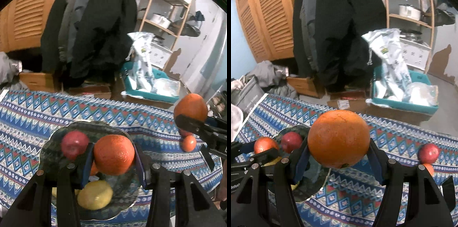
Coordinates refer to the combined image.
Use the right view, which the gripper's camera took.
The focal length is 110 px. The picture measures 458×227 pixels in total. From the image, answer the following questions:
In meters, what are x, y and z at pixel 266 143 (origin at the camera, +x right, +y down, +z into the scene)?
(-0.124, 0.048, 0.134)

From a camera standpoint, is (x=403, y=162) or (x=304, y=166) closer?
(x=304, y=166)

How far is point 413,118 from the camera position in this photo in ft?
1.53

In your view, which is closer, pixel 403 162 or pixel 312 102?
pixel 403 162

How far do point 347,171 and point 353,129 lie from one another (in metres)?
0.22

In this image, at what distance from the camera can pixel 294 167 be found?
64 mm

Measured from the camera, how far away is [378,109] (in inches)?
19.07

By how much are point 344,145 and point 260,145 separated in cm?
14.2

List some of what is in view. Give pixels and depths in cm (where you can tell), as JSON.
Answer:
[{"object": "small orange fruit", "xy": [429, 168]}, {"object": "plate", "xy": [317, 181], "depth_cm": 24.9}, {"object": "red apple", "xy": [428, 153]}, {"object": "grey bag", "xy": [247, 98], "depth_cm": 43.3}, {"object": "larger orange", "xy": [338, 138], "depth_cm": 7.8}]

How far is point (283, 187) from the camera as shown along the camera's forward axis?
4.3 centimetres

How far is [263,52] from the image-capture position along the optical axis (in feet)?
2.16

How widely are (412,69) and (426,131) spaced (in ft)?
1.51

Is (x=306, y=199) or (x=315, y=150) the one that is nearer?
(x=315, y=150)

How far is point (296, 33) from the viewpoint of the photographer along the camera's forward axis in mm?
428

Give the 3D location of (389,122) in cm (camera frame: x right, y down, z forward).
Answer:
(14.5, 2.9, 32.5)

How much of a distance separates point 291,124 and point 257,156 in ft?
0.97

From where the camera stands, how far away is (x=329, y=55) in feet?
1.48

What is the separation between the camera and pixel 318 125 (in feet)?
0.30
